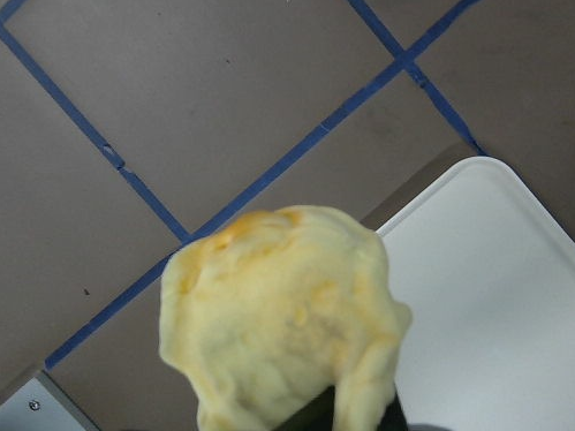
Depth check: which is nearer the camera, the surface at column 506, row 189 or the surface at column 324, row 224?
The surface at column 324, row 224
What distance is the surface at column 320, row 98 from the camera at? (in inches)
17.2 inches
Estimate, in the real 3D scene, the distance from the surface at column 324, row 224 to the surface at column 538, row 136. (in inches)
12.5 inches
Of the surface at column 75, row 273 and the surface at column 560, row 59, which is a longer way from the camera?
The surface at column 75, row 273
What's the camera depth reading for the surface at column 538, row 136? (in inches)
16.7 inches
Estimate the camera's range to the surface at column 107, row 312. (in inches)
19.3 inches
